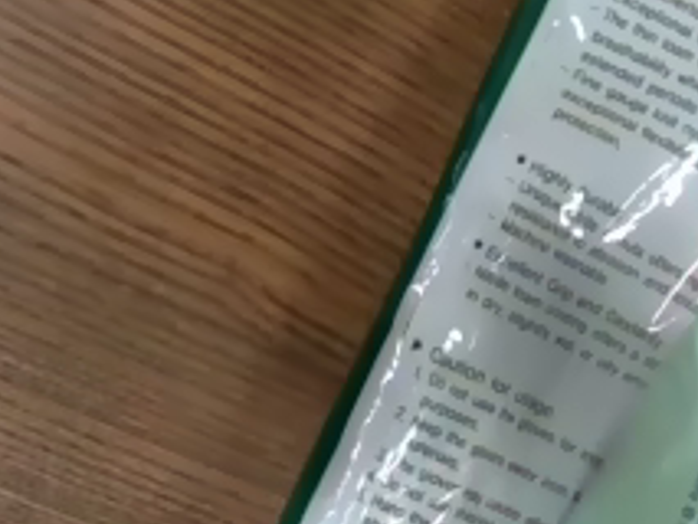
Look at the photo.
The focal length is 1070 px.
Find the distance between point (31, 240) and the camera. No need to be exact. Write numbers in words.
one hundred seventy-four millimetres
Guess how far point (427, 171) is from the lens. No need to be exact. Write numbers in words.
one hundred eighty-one millimetres
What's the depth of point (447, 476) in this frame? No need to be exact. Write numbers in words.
one hundred eighty-one millimetres
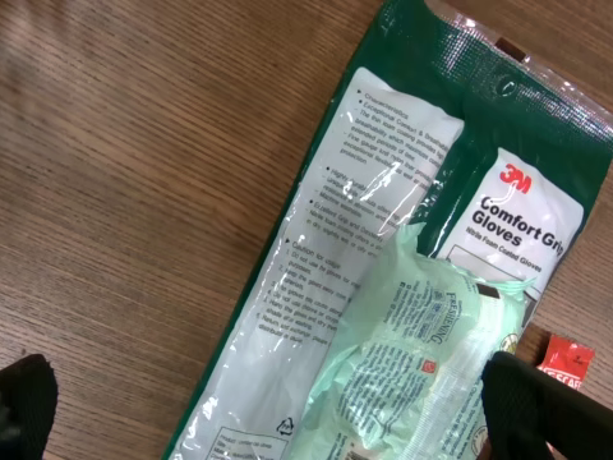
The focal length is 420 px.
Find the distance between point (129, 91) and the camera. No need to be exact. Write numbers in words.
one hundred sixty-three millimetres
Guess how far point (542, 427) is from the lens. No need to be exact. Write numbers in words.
seventy-eight millimetres
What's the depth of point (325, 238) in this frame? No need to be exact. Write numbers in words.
one hundred eighty-two millimetres
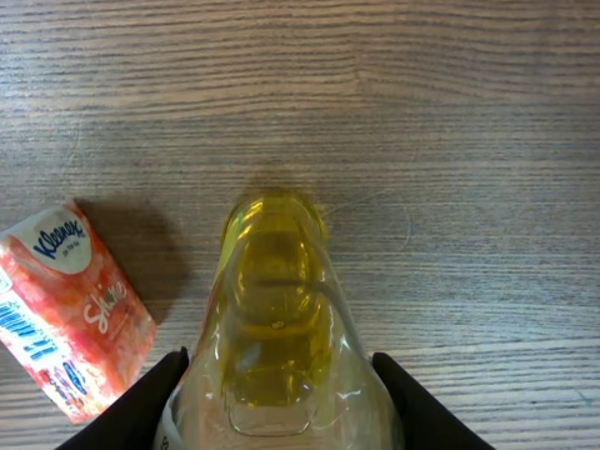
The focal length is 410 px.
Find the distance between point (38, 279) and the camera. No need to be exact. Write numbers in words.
one hundred thirty millimetres
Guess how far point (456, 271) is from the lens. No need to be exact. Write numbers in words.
one hundred ninety-six millimetres
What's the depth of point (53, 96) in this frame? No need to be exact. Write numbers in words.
one hundred fifty-eight millimetres
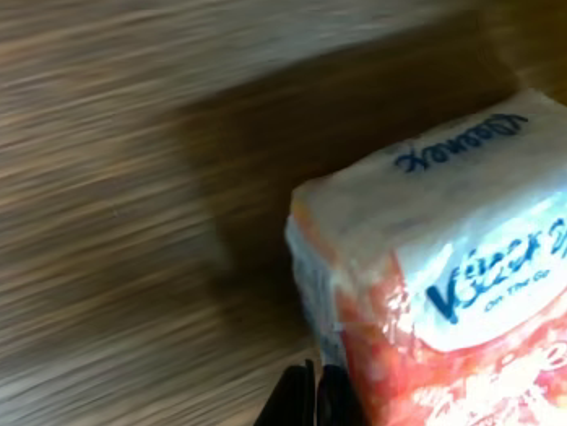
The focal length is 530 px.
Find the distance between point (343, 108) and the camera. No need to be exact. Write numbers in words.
eighty-four millimetres
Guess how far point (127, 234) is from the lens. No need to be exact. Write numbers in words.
seventy-nine millimetres
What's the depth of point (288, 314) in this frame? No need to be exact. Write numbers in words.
ninety-nine millimetres
